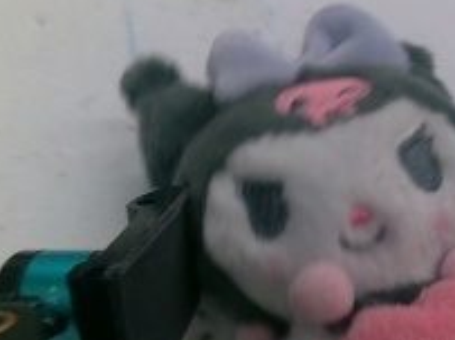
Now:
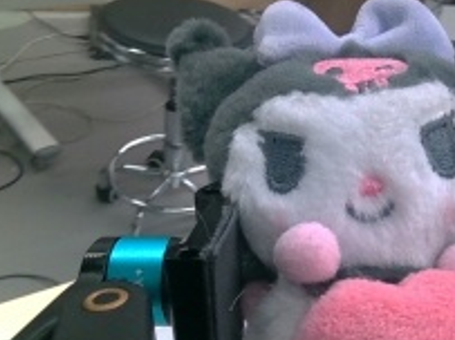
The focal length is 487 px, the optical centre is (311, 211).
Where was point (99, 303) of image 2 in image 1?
on the gripper
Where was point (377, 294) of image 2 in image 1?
moved
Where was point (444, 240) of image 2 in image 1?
moved
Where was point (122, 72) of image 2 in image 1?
out of view
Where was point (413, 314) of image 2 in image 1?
moved
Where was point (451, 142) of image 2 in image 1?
moved
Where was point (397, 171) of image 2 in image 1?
moved
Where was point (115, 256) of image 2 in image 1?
on the gripper
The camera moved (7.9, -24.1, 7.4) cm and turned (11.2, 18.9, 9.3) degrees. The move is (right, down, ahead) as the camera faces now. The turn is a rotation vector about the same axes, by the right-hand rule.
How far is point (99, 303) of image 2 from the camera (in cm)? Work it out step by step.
Match in image 1: it moves with the camera, so can't triangulate
Depth ≈ 7.2 cm
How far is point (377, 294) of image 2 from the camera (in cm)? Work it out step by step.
Match in image 1: it moved, so can't triangulate
Depth ≈ 8.1 cm
